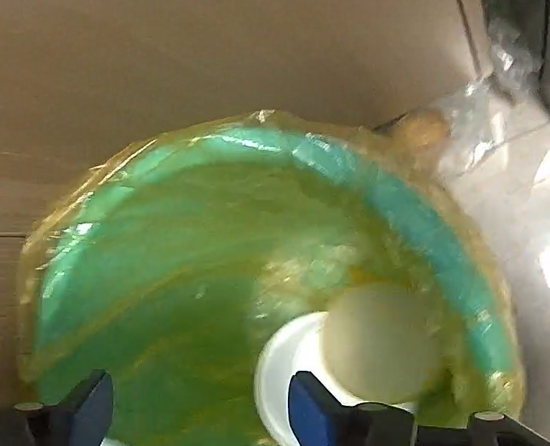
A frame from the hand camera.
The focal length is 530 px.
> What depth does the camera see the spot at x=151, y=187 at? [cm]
29.1 centimetres.
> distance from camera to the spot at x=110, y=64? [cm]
32.6 centimetres.
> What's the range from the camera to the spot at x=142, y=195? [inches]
11.6 inches.
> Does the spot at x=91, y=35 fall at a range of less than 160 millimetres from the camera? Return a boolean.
False
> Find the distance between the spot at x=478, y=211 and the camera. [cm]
66.7 centimetres.
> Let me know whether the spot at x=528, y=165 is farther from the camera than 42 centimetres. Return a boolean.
True
